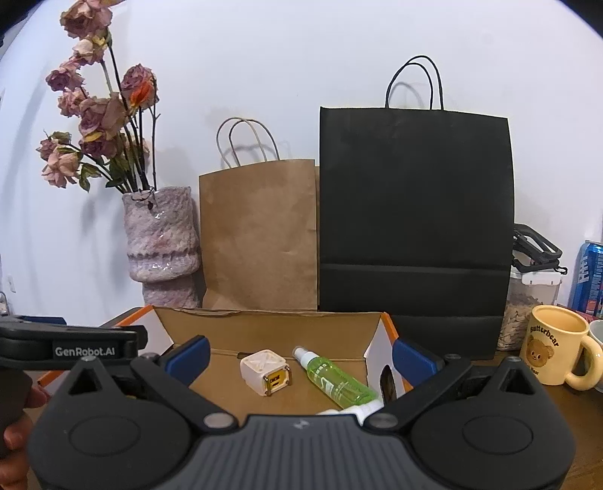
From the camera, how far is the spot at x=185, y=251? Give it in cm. 42.8
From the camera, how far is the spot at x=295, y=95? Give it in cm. 39.8
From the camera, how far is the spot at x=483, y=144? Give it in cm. 26.2
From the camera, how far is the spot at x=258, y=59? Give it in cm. 39.0
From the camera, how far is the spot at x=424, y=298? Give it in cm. 32.4
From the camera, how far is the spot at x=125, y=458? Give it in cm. 3.7
